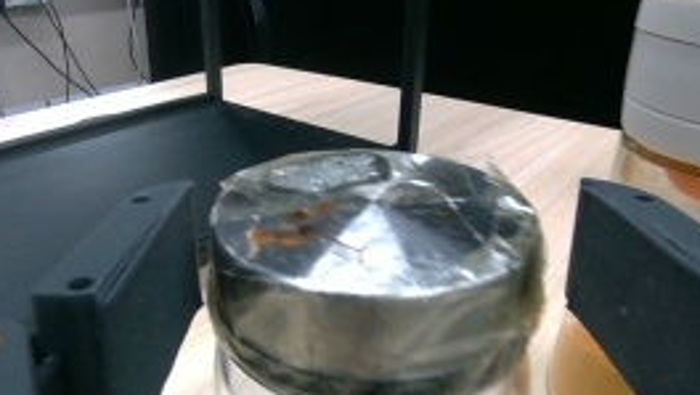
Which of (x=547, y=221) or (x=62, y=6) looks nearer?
(x=547, y=221)

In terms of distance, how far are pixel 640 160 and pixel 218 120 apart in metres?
0.422

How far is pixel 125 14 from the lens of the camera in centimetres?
163.5

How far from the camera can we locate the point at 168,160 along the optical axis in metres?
0.433

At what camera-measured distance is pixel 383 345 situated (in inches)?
2.97

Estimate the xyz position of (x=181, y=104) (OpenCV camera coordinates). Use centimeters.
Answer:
(-16.5, -9.1, 55.8)

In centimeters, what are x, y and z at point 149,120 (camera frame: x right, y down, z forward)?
(-18.4, -7.1, 52.3)

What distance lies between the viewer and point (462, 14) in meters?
1.048

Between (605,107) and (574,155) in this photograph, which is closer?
(574,155)

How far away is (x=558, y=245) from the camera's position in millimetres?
342

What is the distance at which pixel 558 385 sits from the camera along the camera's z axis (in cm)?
20.5

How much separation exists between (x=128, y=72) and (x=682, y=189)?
1.767 m

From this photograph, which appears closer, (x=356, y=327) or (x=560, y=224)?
(x=356, y=327)

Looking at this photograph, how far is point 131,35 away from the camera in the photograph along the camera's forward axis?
166.7 cm

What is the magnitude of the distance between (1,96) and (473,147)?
1.374m

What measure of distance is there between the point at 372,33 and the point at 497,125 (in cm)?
61.6

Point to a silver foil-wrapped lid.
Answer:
(375, 255)

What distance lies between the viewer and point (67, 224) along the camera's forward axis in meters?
0.335
